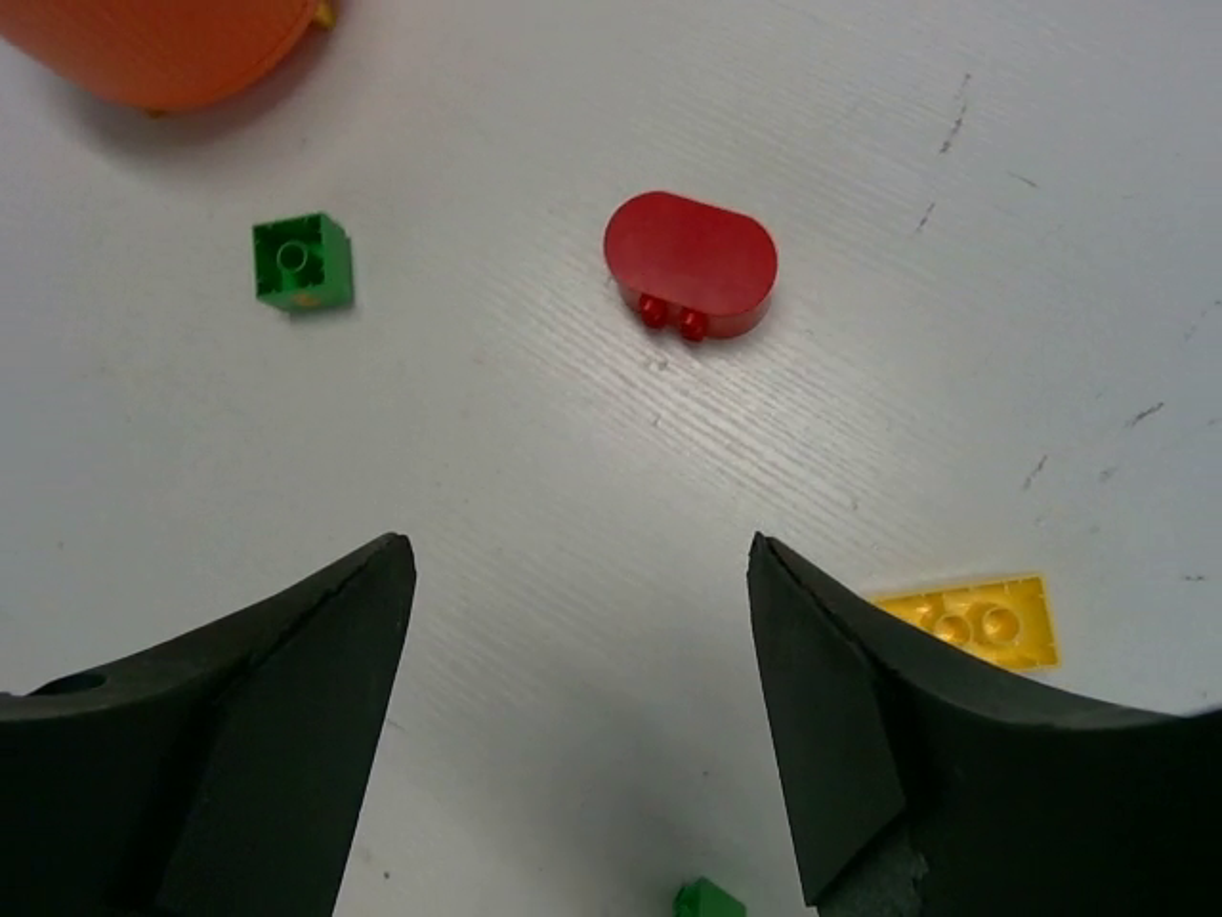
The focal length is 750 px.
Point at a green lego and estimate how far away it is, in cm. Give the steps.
Pixel: (302, 253)
Opposite edges: (256, 266), (350, 260)
Size in pixels = √((350 - 256)² + (266 - 260)²) = 94 px
Actual size ≈ 3.7 cm
Distance = focal length × actual size / size in pixels = 750 × 3.7 / 94 = 29.5 cm
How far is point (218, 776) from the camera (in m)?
0.08
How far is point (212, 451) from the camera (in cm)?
32.0
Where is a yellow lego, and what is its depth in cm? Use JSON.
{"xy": [999, 621], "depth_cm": 25.1}
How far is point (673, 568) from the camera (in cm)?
28.9
